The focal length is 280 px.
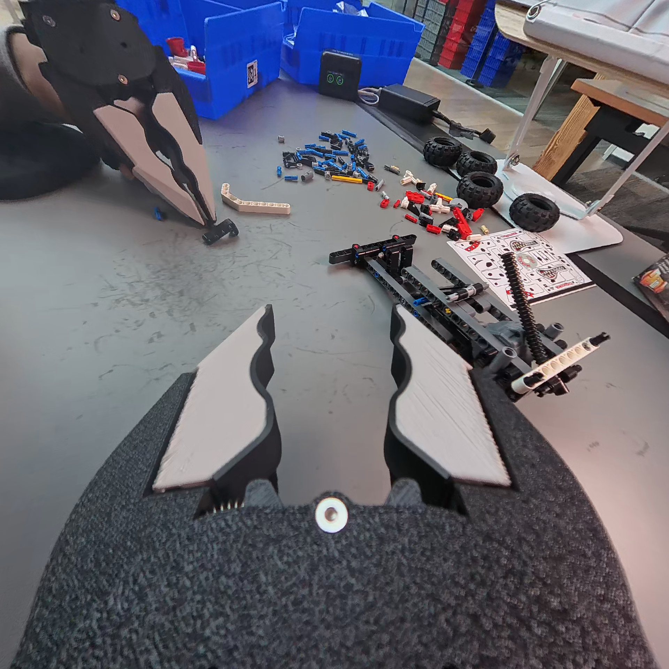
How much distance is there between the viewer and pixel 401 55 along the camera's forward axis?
1.958ft

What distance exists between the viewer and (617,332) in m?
0.272

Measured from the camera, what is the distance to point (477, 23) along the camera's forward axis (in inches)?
147.36

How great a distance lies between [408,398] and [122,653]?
0.232 feet

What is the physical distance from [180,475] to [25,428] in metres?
0.166

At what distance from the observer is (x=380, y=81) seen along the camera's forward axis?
62.2cm

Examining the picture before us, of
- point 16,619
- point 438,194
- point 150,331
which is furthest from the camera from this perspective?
point 438,194

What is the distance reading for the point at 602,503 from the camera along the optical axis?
177mm

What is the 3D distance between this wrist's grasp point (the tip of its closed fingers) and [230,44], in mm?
463

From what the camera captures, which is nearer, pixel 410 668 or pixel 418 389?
pixel 410 668

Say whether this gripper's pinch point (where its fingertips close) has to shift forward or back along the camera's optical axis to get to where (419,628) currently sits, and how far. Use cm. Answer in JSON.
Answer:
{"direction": "back", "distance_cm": 11.3}

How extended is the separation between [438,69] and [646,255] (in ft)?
17.269

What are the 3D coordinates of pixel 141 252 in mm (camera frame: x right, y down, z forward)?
(-166, -70, 241)

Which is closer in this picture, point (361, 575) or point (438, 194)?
point (361, 575)

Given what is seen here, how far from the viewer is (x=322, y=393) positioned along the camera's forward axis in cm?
19.2

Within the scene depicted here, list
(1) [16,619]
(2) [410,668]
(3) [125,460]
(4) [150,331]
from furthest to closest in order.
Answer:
(4) [150,331]
(1) [16,619]
(3) [125,460]
(2) [410,668]

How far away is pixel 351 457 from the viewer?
171mm

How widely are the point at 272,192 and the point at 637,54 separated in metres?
0.357

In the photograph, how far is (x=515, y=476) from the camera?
6.2cm

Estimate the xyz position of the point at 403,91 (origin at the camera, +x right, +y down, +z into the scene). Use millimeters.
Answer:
(134, -471, 543)

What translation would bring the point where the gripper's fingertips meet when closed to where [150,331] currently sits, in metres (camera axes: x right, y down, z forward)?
(-0.131, 0.013, 0.047)

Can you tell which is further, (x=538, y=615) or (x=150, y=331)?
(x=150, y=331)

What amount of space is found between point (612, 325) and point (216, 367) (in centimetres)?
36.5

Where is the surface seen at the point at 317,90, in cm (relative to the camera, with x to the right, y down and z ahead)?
(-3.2, -47.1, 54.0)

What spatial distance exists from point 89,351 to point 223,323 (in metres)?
0.085

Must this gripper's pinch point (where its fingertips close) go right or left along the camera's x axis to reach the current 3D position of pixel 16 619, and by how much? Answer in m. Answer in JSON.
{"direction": "left", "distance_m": 0.130}

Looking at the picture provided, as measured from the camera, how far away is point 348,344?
8.61 inches
